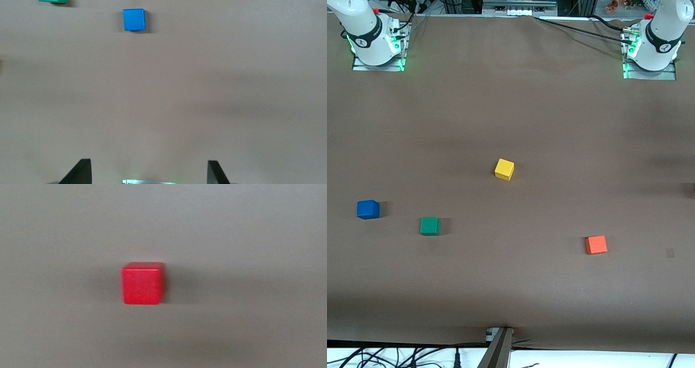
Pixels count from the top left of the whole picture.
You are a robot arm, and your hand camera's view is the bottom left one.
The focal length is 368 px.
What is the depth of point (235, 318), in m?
0.522
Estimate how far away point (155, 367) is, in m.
0.554
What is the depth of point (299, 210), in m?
0.475
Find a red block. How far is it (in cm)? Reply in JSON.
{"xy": [144, 284], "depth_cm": 46.6}
